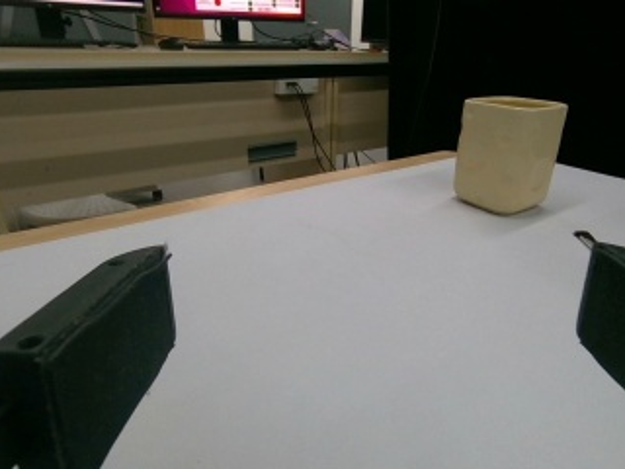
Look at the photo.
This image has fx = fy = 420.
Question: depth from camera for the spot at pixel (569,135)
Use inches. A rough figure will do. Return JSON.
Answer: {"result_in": 39}

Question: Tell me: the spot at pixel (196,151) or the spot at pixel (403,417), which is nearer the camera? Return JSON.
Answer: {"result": "spot at pixel (403,417)"}

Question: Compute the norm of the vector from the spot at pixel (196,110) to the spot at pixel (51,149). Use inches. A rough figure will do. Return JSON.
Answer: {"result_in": 17}

